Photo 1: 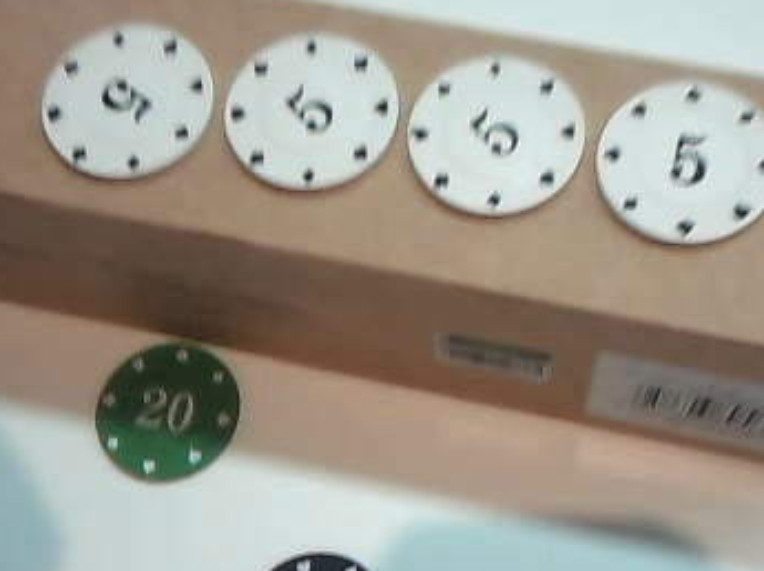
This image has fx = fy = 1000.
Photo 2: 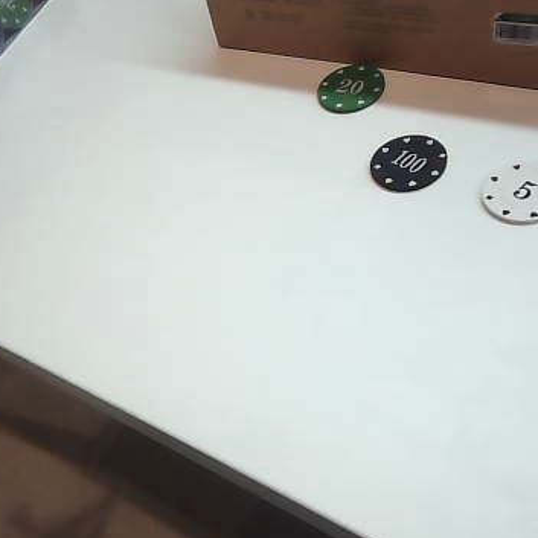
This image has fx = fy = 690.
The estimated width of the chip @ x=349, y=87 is 4.0 centimetres.
